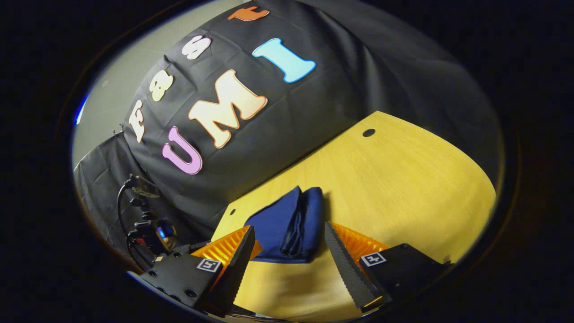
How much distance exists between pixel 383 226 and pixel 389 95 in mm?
706

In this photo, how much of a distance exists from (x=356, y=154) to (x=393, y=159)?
0.515 ft

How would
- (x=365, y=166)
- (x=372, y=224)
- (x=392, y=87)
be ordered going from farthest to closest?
(x=392, y=87) > (x=365, y=166) > (x=372, y=224)

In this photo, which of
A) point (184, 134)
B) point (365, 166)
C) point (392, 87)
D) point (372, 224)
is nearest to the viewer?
point (372, 224)

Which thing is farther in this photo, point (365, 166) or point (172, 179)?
point (172, 179)

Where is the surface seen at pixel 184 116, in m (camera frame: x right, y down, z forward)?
(-0.561, -0.306, 0.616)

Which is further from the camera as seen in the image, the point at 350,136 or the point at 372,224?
the point at 350,136

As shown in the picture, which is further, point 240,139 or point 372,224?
point 240,139

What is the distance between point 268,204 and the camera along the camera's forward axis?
23.26 inches

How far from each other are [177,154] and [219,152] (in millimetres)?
320

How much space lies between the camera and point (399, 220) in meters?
0.195

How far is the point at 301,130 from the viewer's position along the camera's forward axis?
62.6 cm

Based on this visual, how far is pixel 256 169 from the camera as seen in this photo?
72.6 centimetres

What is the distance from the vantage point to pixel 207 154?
0.701 m

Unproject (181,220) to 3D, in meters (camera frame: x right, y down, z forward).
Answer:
(-0.859, 0.504, 0.875)

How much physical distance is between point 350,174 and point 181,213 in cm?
123.2

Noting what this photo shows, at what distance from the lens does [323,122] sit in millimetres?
606

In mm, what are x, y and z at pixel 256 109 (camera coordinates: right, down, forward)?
(-132, -285, 593)

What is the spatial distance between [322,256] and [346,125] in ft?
1.990

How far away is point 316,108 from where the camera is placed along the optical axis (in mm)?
579

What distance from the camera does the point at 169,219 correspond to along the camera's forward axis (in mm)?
737

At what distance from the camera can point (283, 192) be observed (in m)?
0.593

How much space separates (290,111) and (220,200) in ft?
2.361
